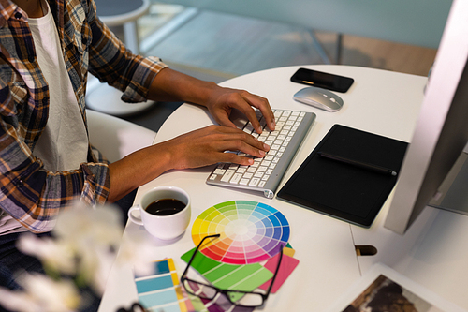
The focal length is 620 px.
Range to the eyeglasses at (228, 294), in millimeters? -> Maybe 944 mm.
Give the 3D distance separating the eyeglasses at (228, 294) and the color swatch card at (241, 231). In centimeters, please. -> approx 13 cm
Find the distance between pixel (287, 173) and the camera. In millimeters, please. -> Estimated at 1159 mm.
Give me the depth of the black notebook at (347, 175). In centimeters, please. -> The black notebook at (347, 175) sits about 113 cm away.
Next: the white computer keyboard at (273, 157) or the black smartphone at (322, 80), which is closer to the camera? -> The white computer keyboard is nearer the lens.
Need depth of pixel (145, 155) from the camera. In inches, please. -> It's about 47 in away.
